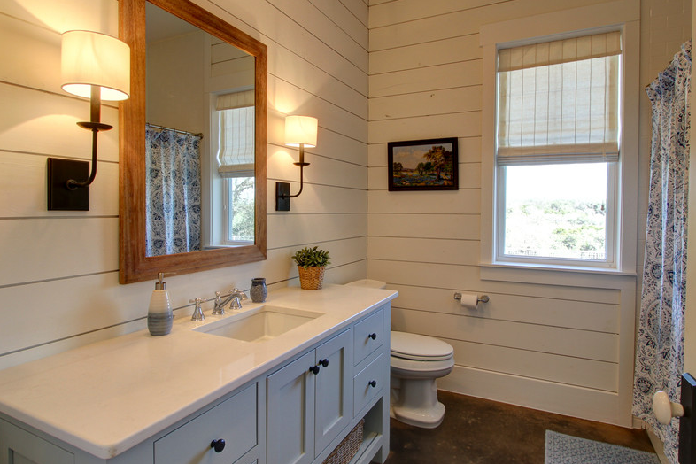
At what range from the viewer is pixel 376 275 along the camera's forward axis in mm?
2996

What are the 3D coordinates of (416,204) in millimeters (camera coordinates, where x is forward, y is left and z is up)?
(2817, -516, 211)

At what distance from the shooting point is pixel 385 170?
2.91 m

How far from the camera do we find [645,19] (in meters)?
2.12

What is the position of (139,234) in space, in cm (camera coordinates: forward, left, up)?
(133, 70, 0)

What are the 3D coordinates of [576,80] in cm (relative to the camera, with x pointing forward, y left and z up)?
(235, -147, 98)

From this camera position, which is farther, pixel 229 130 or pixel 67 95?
pixel 229 130

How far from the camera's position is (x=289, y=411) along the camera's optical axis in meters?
1.27

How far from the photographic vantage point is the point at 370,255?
9.87ft

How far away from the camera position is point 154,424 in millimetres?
802

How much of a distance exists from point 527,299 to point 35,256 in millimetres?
2521

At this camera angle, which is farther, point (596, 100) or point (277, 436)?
point (596, 100)

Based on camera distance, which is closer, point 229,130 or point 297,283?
point 229,130

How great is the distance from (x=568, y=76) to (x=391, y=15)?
4.39ft

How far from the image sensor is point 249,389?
1086 millimetres

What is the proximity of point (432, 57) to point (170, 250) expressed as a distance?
2213mm

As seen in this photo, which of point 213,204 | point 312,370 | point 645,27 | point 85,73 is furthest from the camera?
point 645,27

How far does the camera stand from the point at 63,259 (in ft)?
3.78

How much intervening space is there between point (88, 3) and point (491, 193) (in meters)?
2.29

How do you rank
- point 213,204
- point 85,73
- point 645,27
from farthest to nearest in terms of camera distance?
1. point 645,27
2. point 213,204
3. point 85,73

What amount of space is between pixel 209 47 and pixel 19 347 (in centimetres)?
122

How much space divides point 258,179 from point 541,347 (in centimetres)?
208

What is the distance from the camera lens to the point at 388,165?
2873 millimetres
